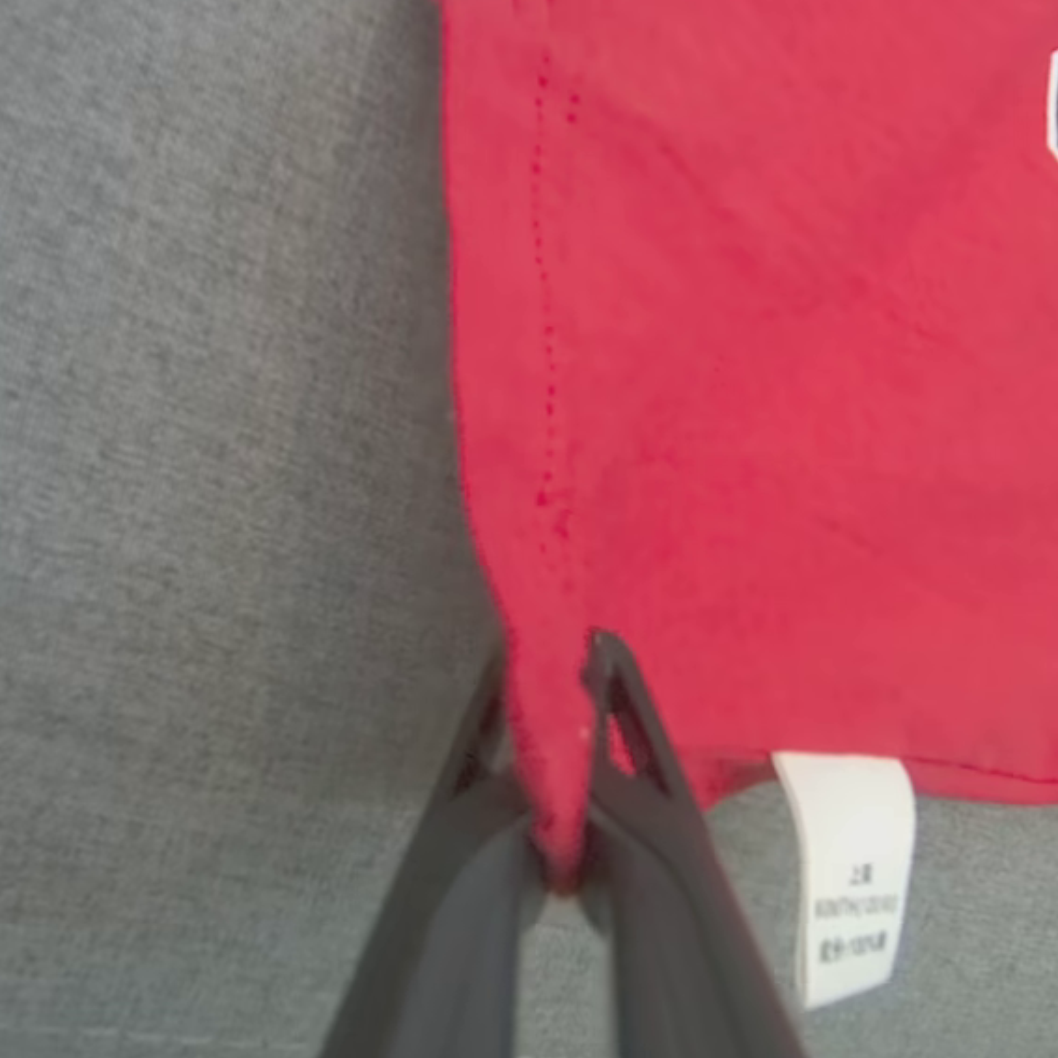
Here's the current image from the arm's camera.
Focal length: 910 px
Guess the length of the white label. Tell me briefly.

The span of the white label along its longest direction is 3.2 cm.

